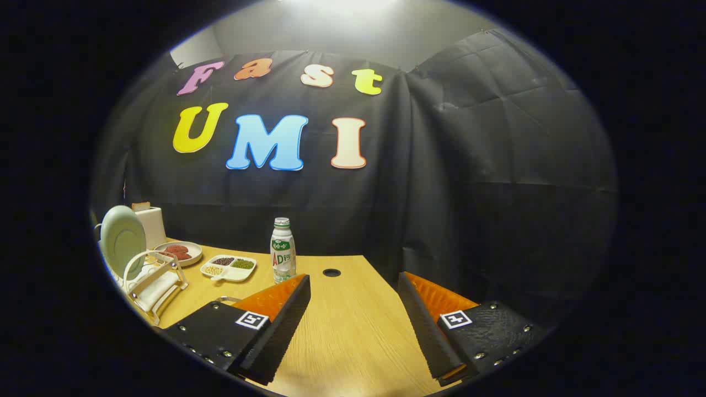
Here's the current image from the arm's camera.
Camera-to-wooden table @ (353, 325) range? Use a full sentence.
The distance between the lens and the wooden table @ (353, 325) is 24.4 centimetres.

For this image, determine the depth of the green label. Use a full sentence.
The camera's distance to the green label comes out to 38.3 centimetres.

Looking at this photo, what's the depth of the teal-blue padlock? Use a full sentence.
The camera can't see the teal-blue padlock from here.

